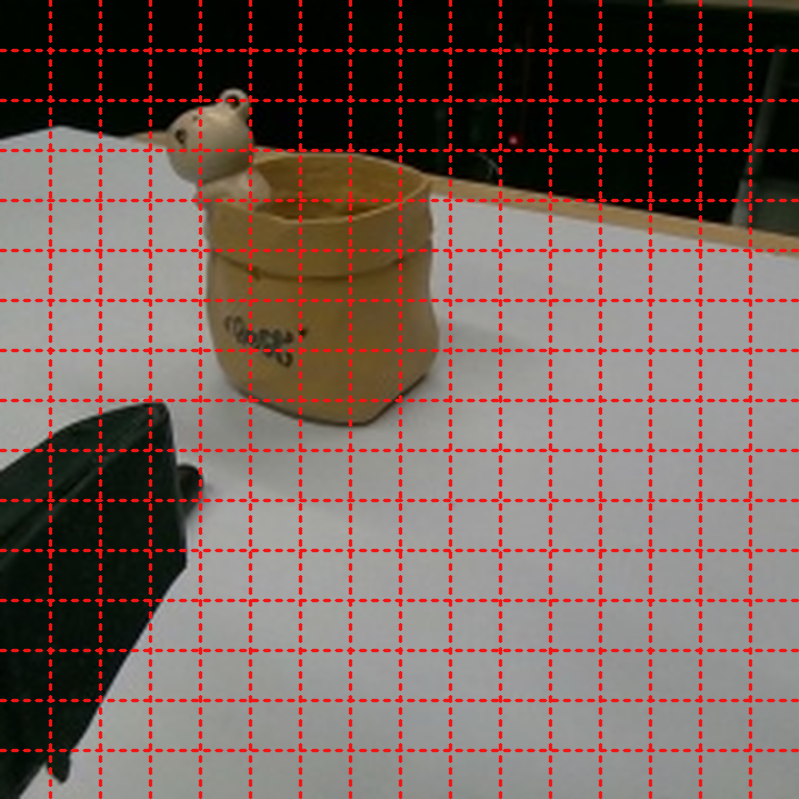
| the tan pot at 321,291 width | 3.0 inches. |
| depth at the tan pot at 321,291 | 9.0 inches. |
